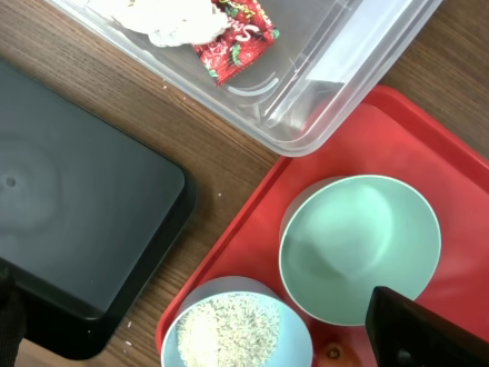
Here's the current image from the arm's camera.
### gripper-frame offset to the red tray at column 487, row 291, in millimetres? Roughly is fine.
right 267 mm / down 164 mm / forward 177 mm

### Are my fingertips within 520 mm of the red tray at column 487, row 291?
yes

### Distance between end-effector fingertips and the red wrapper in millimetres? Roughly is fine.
205 mm

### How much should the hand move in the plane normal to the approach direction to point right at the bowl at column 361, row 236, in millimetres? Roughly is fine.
right 144 mm / down 109 mm

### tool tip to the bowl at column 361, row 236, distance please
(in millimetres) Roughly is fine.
259 mm

